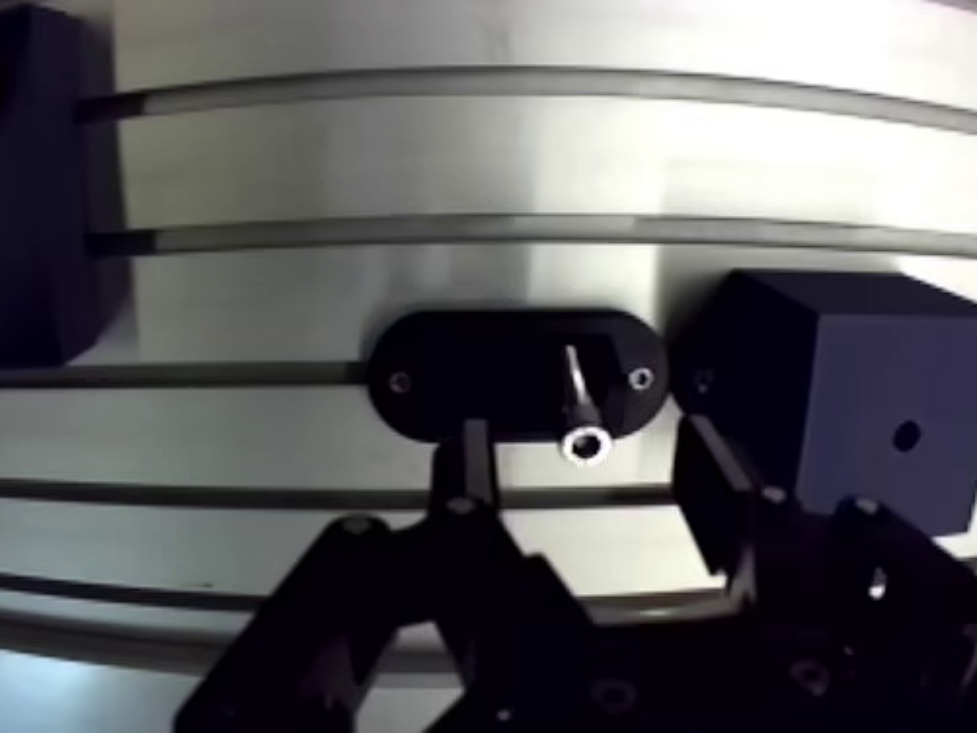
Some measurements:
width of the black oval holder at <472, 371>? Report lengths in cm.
4.4 centimeters

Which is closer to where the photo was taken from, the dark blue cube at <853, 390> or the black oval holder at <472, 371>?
the dark blue cube

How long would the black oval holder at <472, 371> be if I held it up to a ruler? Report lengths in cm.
10.3 centimeters

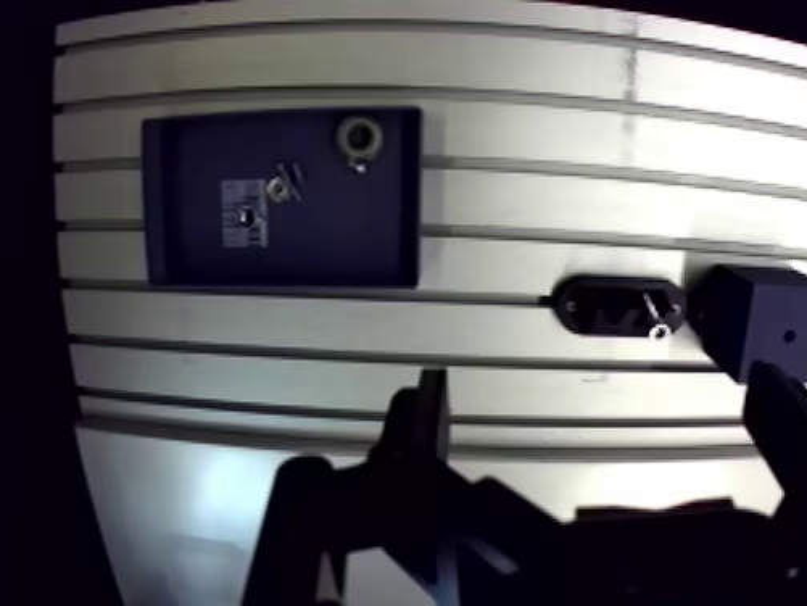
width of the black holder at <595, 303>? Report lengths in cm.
4.5 centimeters

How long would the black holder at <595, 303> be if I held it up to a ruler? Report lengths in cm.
10.7 centimeters

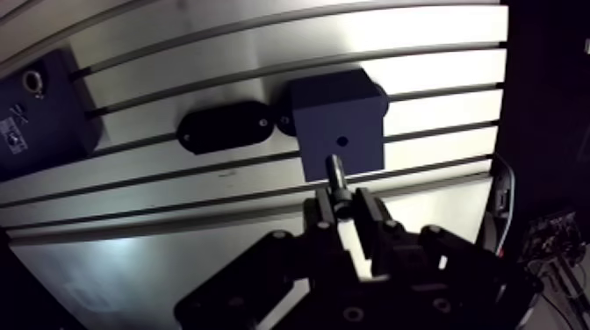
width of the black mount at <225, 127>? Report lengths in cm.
4.5 centimeters

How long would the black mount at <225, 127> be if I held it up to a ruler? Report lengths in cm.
10.4 centimeters

